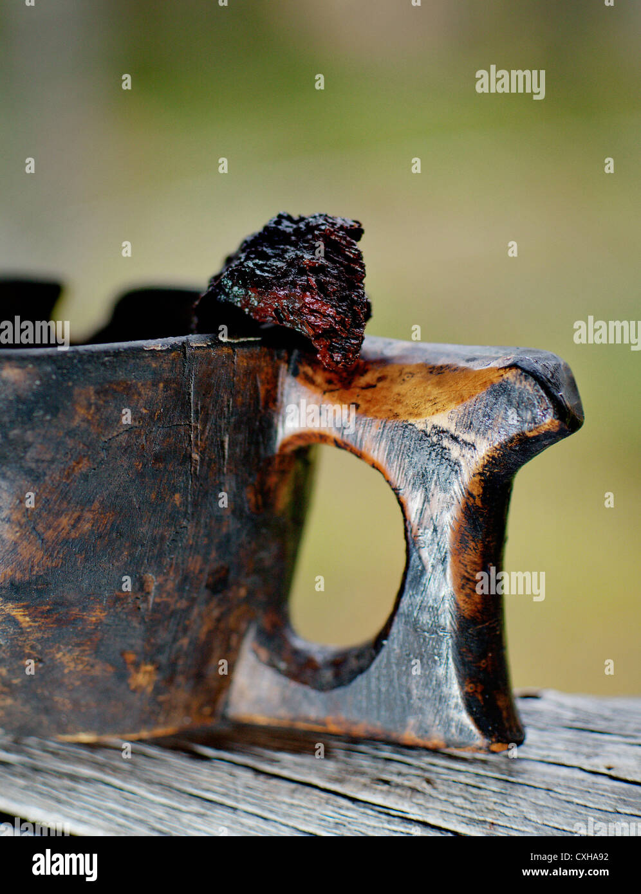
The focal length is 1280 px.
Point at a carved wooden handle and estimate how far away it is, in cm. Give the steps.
Pixel: (446, 531)
Opposite edges: (371, 735), (464, 348)
Size in pixels = sqrt((464 - 371)^2 + (735 - 348)^2) = 398 px
Physical size: about 8.0 cm
Depth = focal length * physical size / size in pixels = 1280 * 8.0 / 398 = 25.7 cm
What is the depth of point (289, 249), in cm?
26.2
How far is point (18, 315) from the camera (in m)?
0.34
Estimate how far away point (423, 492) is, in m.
0.25
